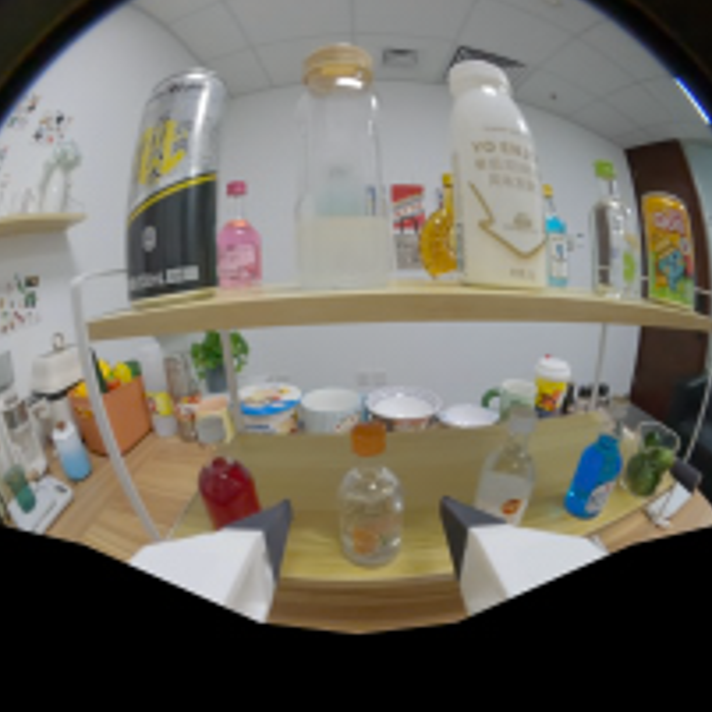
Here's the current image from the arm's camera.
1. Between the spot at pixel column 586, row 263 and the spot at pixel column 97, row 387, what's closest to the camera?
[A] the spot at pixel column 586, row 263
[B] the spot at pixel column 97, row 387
B
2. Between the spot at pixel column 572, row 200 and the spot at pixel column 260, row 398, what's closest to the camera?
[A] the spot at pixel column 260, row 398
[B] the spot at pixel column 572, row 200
A
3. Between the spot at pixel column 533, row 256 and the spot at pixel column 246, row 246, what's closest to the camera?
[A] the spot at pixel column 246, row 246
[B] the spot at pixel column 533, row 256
B
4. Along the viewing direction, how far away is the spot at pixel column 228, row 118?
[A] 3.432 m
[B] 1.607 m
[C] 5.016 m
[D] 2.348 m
B
